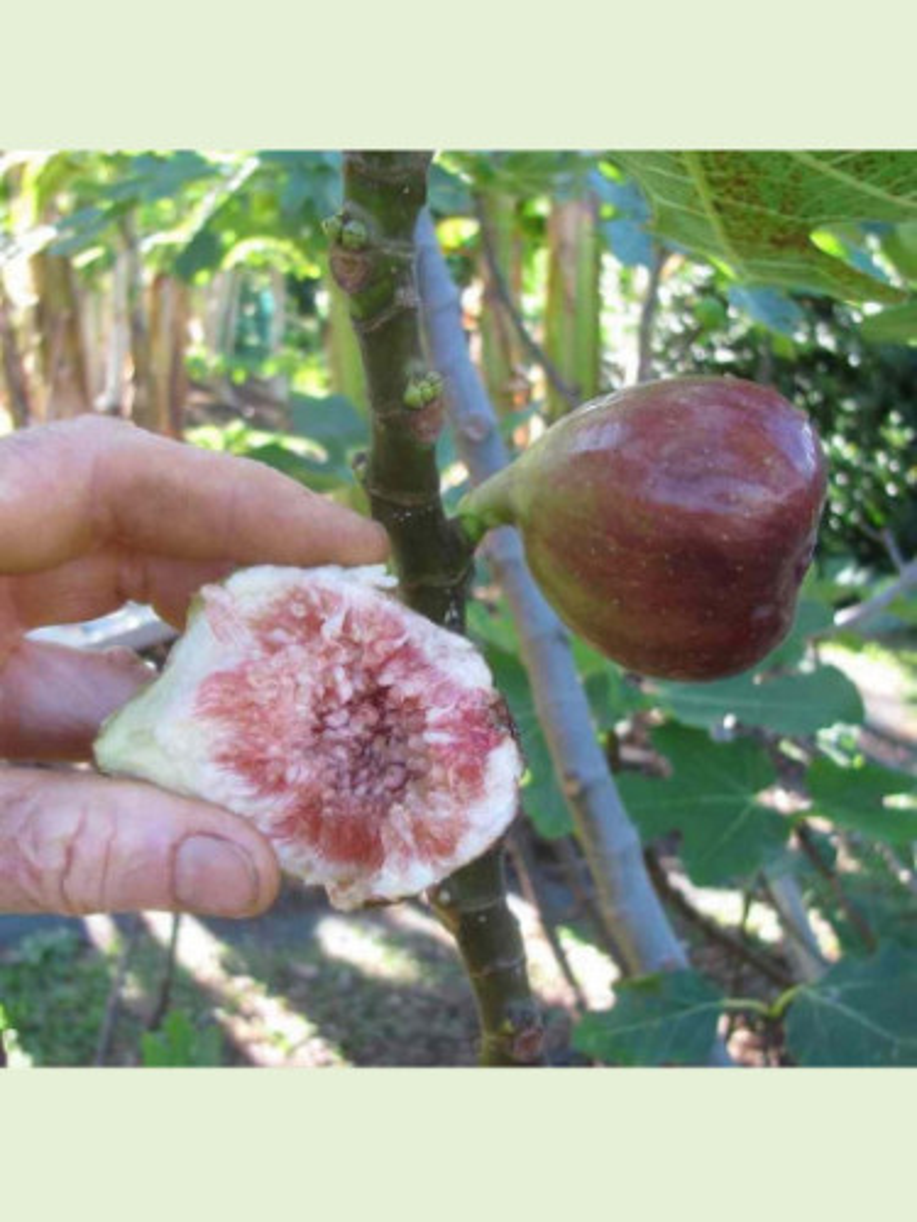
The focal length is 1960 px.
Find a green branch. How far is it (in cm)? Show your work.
Location: (421, 534)
Endpoints: (363, 152), (509, 1061)
Span in pixels = √((509 - 363)² + (1061 - 152)²) = 921 px
True span ≈ 17.2 cm
Distance = focal length × true span / span in pixels = 1960 × 17.2 / 921 = 36.6 cm
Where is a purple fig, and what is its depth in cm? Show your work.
Location: (671, 524)
Endpoints: (460, 514), (817, 524)
Span in pixels = √((817 - 460)² + (524 - 514)²) = 357 px
True span ≈ 6.5 cm
Distance = focal length × true span / span in pixels = 1960 × 6.5 / 357 = 35.7 cm
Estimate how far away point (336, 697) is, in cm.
43.1
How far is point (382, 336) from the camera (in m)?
0.358
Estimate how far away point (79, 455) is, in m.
0.428
